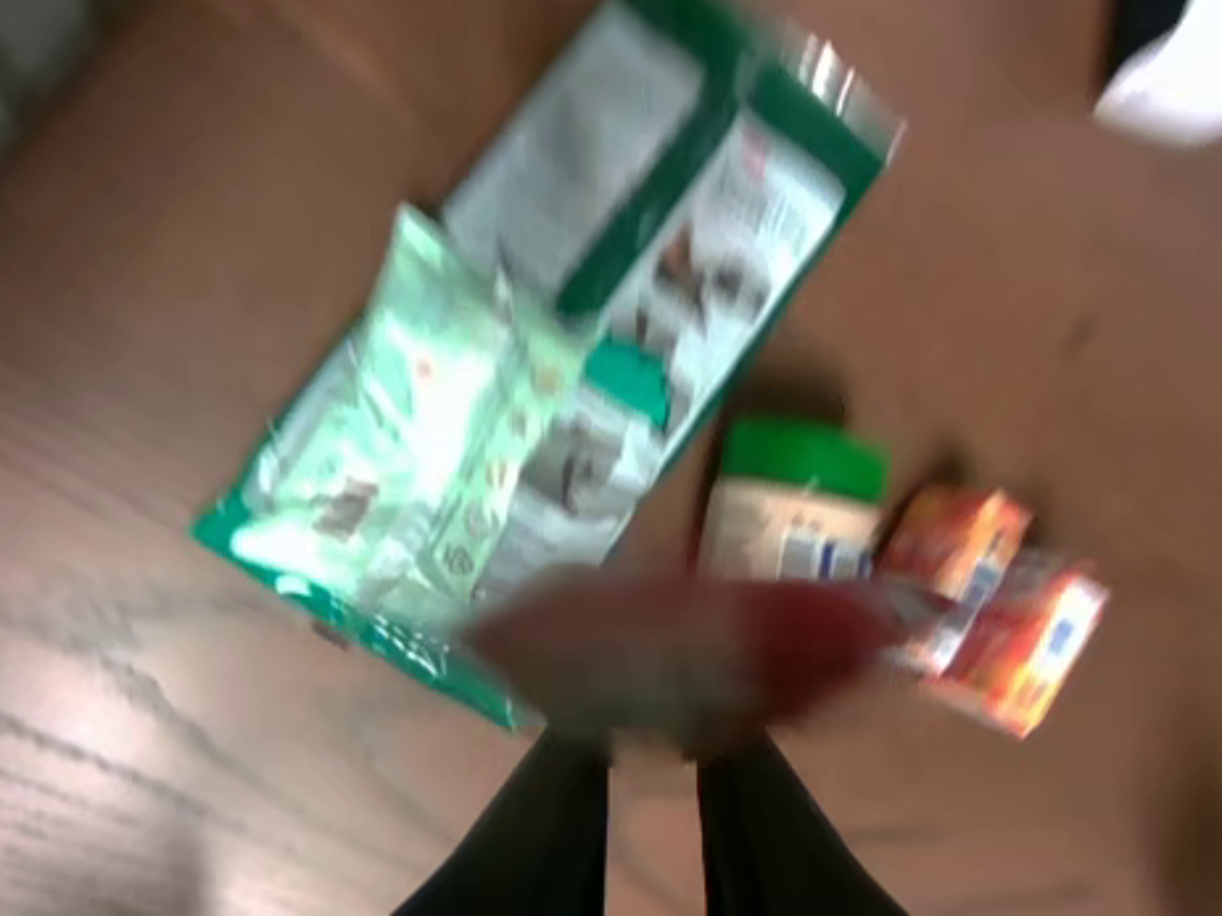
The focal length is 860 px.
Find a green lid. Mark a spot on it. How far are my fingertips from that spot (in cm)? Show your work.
Where the fingertips would meet: at (637, 745), depth ≈ 9.5 cm
Green lid: at (787, 452), depth ≈ 33.1 cm
Forward = object depth - fingertip depth = 33.1 - 9.5 = 23.6 cm
Right of the fingertips ≈ 5.6 cm
Down from the fingertips ≈ -3.0 cm
Straight-line distance = sqrt(forward^2 + right^2 + down^2) = sqrt(23.6^2 + 5.6^2 + (-3.0)^2) = 24.4 cm
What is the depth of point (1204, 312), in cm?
47.7
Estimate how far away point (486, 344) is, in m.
0.304
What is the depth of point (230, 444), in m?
0.306
